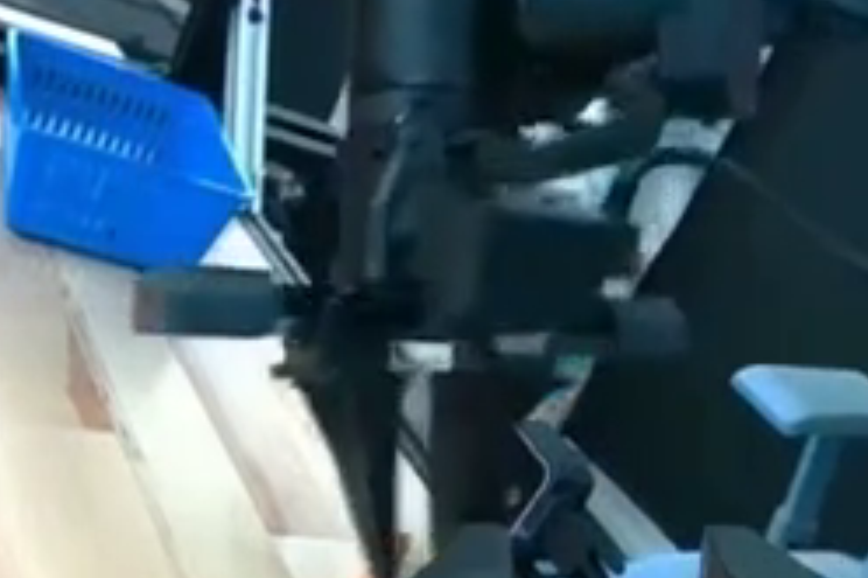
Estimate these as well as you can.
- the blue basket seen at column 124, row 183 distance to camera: 0.529 metres
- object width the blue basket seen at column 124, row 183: 0.111 metres
